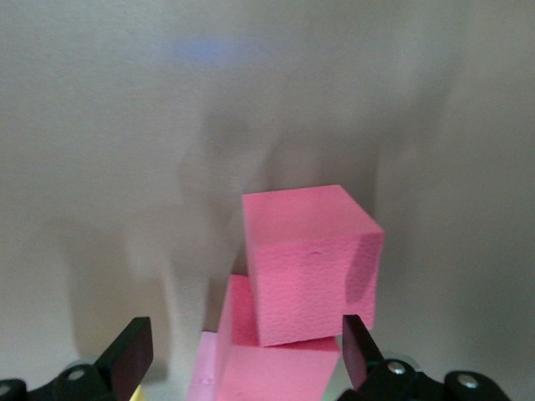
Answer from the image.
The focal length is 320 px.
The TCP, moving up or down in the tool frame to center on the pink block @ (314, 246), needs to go 4.3 cm up.
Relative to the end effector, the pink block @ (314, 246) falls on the right.
